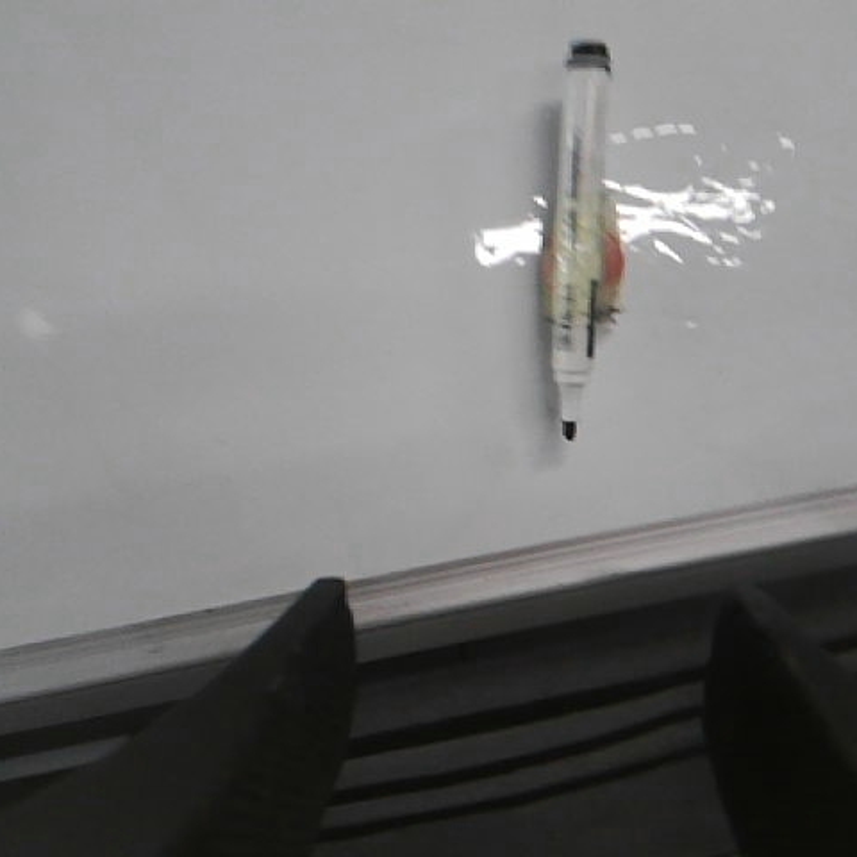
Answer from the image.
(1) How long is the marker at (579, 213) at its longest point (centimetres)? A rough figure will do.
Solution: 13 cm
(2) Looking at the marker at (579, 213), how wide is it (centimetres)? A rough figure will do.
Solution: 2 cm
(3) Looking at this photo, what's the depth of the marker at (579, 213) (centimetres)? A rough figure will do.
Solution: 30 cm
